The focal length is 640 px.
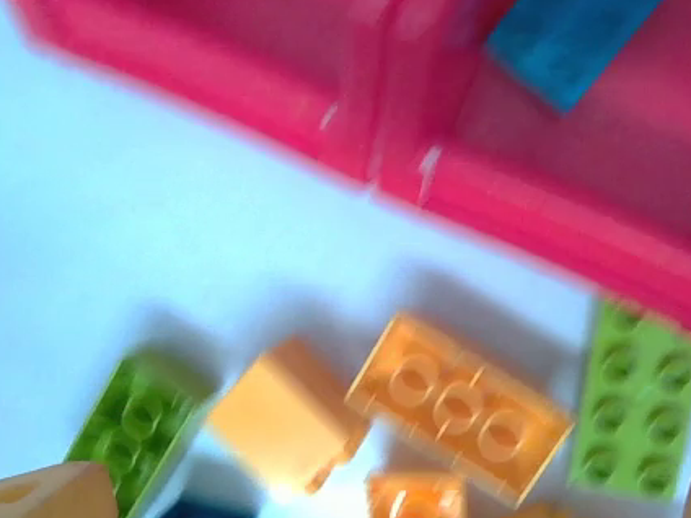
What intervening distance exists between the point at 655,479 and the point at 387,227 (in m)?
0.116

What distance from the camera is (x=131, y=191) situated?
0.240 m

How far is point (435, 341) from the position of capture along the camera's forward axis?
197mm

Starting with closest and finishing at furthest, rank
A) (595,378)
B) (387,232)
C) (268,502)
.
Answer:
(595,378), (387,232), (268,502)

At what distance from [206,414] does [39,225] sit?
0.097m

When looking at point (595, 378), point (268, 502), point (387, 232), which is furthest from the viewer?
point (268, 502)

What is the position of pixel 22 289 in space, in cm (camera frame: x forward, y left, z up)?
(25.6, 12.5, -1.2)

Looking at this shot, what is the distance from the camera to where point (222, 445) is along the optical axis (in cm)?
24.1

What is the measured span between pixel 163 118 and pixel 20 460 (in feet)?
0.492

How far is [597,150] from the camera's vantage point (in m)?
0.195

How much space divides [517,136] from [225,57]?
91 mm

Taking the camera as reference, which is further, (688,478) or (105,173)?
(105,173)

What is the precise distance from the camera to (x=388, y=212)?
0.217 meters

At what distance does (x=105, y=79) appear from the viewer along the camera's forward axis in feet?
0.784

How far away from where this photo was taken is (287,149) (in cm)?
19.1

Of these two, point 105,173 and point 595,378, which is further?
point 105,173

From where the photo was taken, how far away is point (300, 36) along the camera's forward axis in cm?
21.6

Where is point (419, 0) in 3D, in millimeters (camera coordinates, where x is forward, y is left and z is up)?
(132, -15, 53)

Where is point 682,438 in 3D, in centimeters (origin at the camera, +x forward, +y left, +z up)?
(18.3, -10.1, -5.4)

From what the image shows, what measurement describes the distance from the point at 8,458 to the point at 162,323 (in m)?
0.092

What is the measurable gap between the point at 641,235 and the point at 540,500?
10.5cm

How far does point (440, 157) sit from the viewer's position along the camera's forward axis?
166mm

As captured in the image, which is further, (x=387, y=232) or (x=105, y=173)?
(x=105, y=173)
